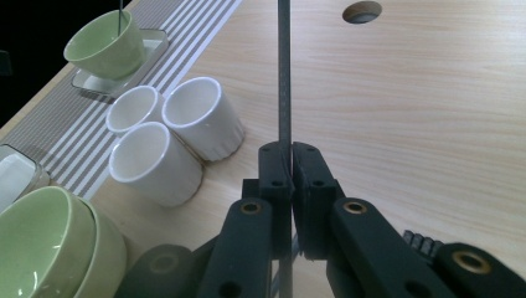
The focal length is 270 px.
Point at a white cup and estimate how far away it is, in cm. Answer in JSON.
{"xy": [196, 123], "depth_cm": 23.8}
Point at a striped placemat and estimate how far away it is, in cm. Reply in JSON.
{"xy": [61, 134], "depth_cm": 42.2}
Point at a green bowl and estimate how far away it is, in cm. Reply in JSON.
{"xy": [46, 221], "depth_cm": 24.6}
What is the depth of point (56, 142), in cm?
41.5
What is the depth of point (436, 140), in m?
0.234
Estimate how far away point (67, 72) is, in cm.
53.3
